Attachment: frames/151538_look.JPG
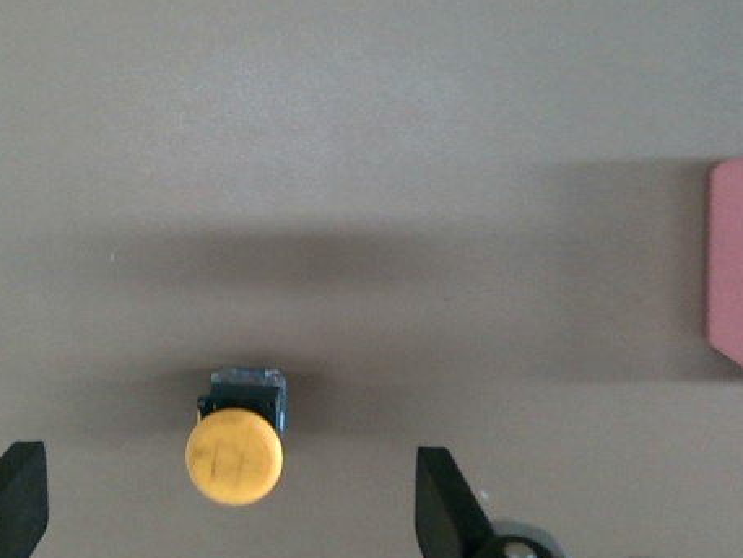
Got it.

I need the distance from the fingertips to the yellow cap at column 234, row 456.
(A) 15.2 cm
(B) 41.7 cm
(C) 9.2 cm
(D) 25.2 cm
C

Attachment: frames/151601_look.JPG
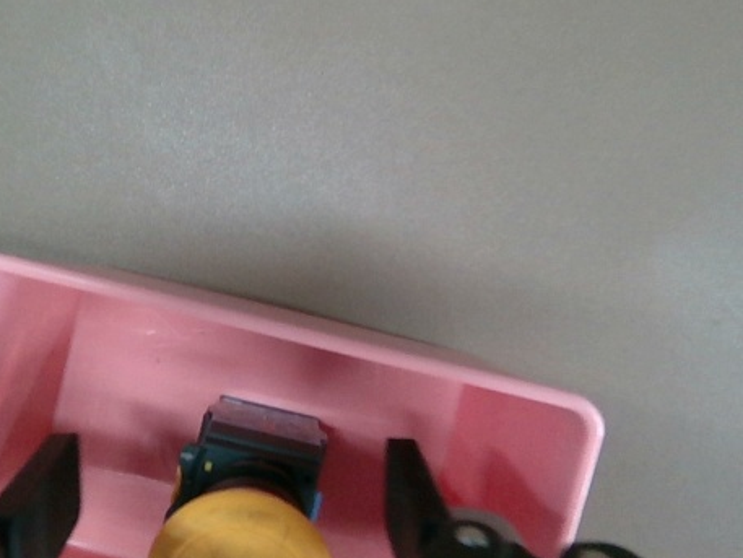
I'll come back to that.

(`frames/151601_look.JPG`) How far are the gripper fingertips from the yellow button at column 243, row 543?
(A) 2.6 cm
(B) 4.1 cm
B

